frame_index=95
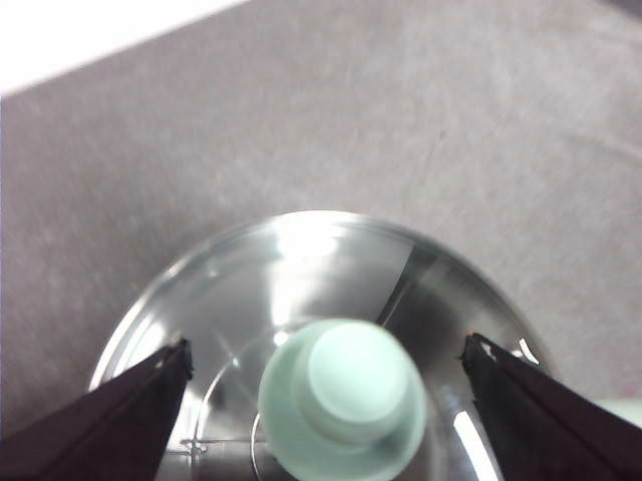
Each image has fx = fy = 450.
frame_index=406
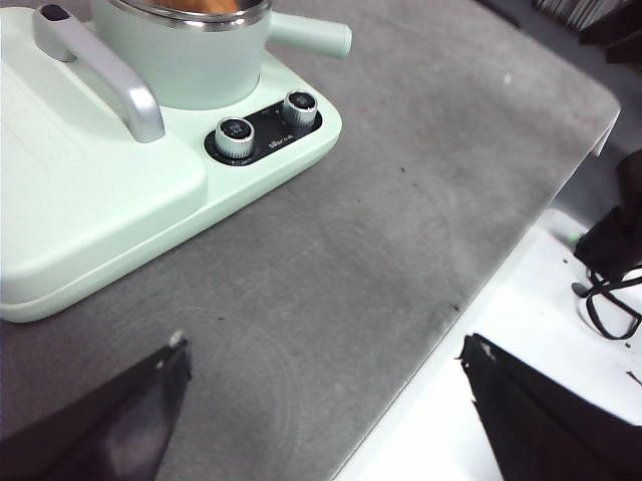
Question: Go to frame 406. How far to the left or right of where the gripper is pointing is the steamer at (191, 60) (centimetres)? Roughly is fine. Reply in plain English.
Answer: Just about 11 cm left.

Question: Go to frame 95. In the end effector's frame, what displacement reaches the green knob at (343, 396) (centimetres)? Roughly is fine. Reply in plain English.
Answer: 0 cm right, 1 cm down and 1 cm back from the fingertips.

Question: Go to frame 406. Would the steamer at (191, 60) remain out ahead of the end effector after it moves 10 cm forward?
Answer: Yes.

